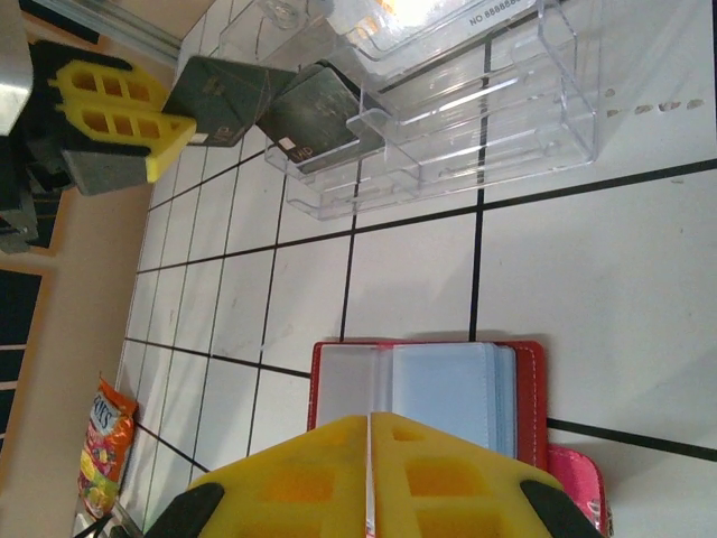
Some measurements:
What's the camera's distance to the point at (266, 336), in mm?
about 362 millimetres
What's the camera's distance to the dark card at (219, 95), in mm?
about 218 millimetres
What's the camera's distance to the point at (234, 324), in mm?
about 405 millimetres
What's the camera's distance to the point at (352, 268), in mm?
about 296 millimetres
What's the camera's distance to the point at (128, 454), in mm?
about 539 millimetres
What's the camera's distance to the point at (669, 81), in mm?
about 172 millimetres
